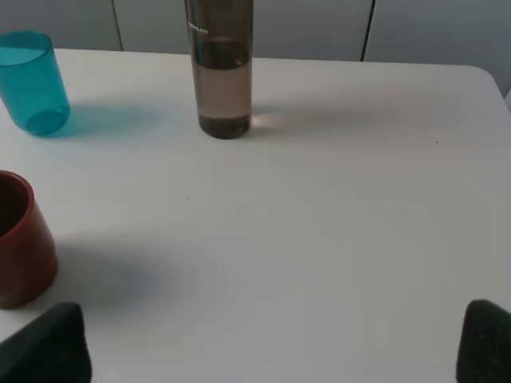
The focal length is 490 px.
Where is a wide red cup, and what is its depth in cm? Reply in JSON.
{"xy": [20, 240], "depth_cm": 35.0}
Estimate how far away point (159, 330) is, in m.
0.38
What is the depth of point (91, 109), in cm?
57.4
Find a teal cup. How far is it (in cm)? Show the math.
Pixel: (32, 82)
Edge pixels: (14, 31), (45, 135)
Apparent span = √((45 - 14)² + (135 - 31)²) = 109 px
True span ≈ 11.1 cm
Distance from the camera = focal length · true span / apparent span = 490 · 11.1 / 109 = 49.9 cm
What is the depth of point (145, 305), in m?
0.40
